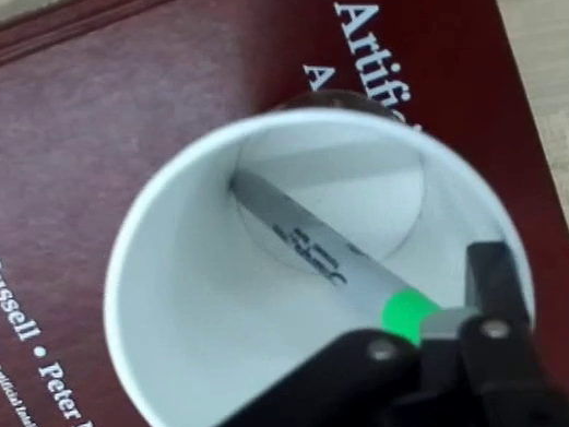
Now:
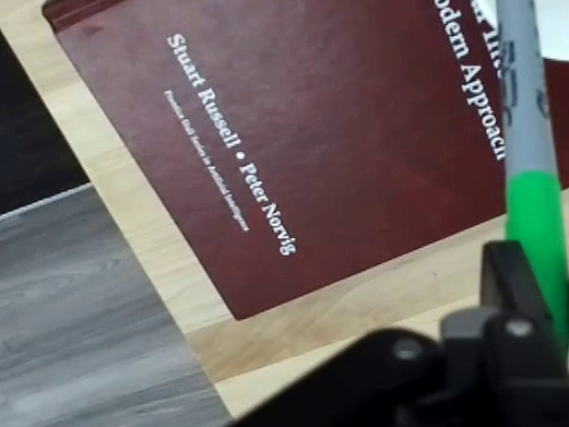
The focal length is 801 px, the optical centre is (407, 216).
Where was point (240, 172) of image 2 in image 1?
[40, 375]
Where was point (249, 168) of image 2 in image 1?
[53, 371]
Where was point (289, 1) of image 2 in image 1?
[115, 135]
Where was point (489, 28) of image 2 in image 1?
hidden
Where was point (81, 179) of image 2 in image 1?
hidden
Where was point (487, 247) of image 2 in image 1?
moved
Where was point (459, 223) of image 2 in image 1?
out of view
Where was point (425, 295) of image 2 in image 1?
out of view
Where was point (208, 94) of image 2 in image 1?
out of view
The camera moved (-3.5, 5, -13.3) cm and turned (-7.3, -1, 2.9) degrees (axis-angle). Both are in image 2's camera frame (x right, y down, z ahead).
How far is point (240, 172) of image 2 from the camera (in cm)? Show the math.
Match in image 1: (40, 375)
Lens distortion: small
Corrected for the turn = (40, 375) rotated by (7.3, 1, -2.9) degrees = (69, 288)
Parallax in x = 69 - 240 = -171 px
Pixels from centre = 69 - 407 = -338 px
Depth = (focal length * move right - pixels from centre * move ahead) / parallax = (801 * (-3.5) - (-338) * (-13.3)) / (-171) = (-2803.5 - 4495.4) / (-171) = -7298.9 / (-171) = 42.7 cm
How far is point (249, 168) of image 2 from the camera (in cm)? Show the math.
Match in image 1: (53, 371)
Lens distortion: small
Corrected for the turn = (53, 371) rotated by (7.3, 1, -2.9) degrees = (81, 283)
Parallax in x = 81 - 249 = -168 px
Pixels from centre = 81 - 407 = -326 px
Depth = (focal length * move right - pixels from centre * move ahead) / parallax = (801 * (-3.5) - (-326) * (-13.3)) / (-168) = (-2803.5 - 4335.8) / (-168) = -7139.3 / (-168) = 42.5 cm
